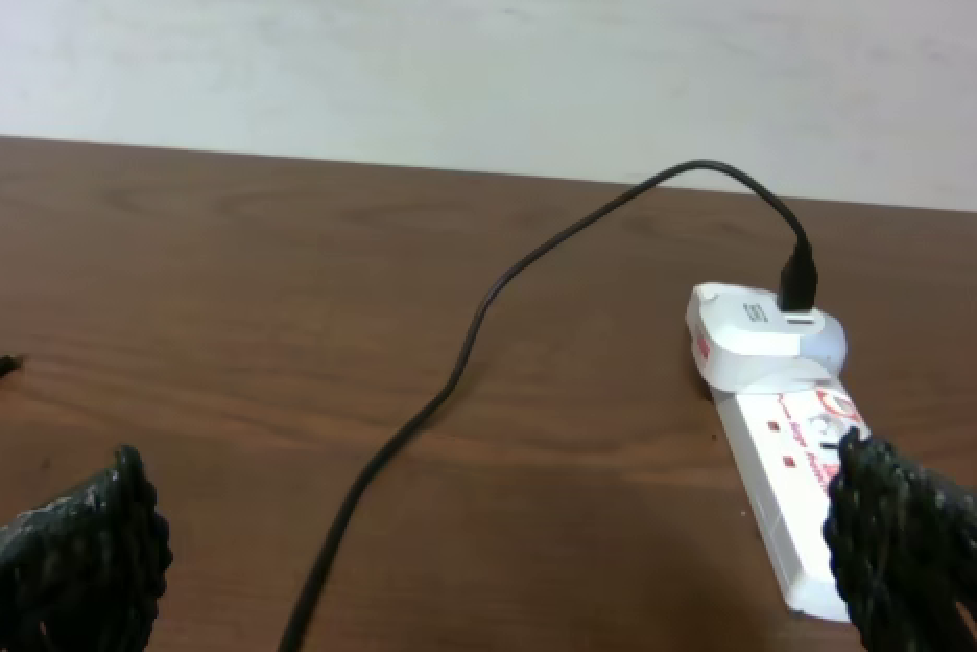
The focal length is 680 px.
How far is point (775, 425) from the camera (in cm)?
31.5
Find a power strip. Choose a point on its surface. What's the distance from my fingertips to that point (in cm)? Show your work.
Where the fingertips would meet: pixel (481, 521), depth ≈ 9.5 cm
Power strip: pixel (769, 352), depth ≈ 32.3 cm
Ahead = object depth - fingertip depth = 32.3 - 9.5 = 22.8 cm
Right of the fingertips ≈ 13.7 cm
Down from the fingertips ≈ 0.3 cm
Distance = √(ahead² + right² + down²) = √(22.8² + 13.7² + 0.3²) = 26.6 cm
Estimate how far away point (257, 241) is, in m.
0.492
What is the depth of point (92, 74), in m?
0.592
